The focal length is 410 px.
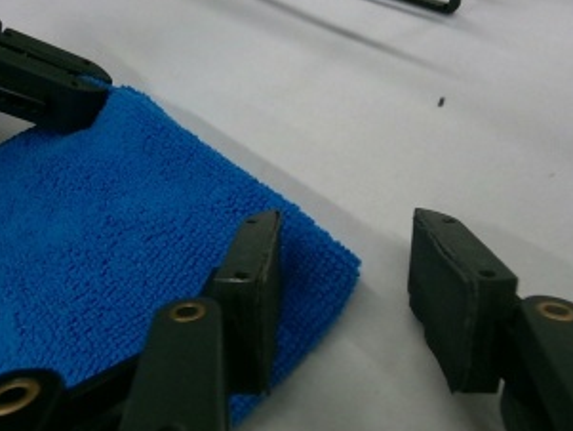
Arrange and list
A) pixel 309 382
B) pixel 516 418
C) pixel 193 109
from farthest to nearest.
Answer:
pixel 193 109
pixel 309 382
pixel 516 418

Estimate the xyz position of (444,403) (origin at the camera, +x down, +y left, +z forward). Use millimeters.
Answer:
(45, -38, 95)

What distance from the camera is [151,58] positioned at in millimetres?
201

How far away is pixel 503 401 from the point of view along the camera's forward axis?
7.1cm

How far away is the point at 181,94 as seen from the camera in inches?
7.11

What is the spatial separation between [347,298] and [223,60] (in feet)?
0.420

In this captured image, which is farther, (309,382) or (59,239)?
(59,239)

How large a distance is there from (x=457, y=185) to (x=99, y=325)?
0.349 feet

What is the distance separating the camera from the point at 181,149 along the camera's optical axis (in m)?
0.146

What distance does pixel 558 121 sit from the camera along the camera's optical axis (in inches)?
4.81

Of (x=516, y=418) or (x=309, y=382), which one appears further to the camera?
(x=309, y=382)

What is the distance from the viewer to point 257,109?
0.162 meters

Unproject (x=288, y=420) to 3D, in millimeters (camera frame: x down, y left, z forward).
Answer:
(52, -1, 104)

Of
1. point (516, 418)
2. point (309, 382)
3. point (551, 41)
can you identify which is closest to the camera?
point (516, 418)

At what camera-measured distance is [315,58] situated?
168 millimetres

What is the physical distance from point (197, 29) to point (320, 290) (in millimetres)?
160

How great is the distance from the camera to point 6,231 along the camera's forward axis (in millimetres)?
151

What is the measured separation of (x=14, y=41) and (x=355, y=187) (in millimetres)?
141

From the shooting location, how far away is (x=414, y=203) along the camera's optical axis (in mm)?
123

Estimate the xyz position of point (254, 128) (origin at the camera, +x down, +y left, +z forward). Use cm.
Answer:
(-3.3, 1.2, 15.8)

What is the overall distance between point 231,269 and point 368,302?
1.87 inches

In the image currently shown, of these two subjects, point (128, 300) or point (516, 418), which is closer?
point (516, 418)

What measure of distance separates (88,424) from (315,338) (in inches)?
1.99
